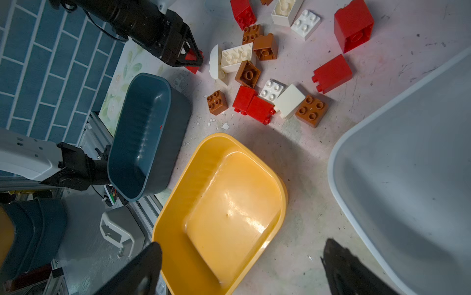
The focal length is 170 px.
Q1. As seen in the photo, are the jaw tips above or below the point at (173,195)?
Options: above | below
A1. below

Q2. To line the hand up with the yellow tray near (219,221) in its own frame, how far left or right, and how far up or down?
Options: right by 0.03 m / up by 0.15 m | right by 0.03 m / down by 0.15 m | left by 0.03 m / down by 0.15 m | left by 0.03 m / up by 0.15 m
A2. left by 0.03 m / down by 0.15 m

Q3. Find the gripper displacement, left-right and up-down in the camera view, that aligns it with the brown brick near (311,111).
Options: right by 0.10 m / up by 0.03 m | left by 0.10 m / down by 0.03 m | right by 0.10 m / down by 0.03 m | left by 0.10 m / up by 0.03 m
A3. right by 0.10 m / up by 0.03 m

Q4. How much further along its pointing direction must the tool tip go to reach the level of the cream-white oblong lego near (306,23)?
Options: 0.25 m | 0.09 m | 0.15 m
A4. 0.25 m

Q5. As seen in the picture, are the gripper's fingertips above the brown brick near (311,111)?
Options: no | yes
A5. no

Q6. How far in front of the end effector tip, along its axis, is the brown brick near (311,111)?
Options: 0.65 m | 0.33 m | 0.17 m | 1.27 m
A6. 0.17 m

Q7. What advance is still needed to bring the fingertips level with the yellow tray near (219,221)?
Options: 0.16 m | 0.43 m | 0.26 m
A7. 0.16 m

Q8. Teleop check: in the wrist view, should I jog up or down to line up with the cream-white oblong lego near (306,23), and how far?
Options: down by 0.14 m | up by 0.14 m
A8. up by 0.14 m

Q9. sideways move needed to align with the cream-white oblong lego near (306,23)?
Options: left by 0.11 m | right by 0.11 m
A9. right by 0.11 m

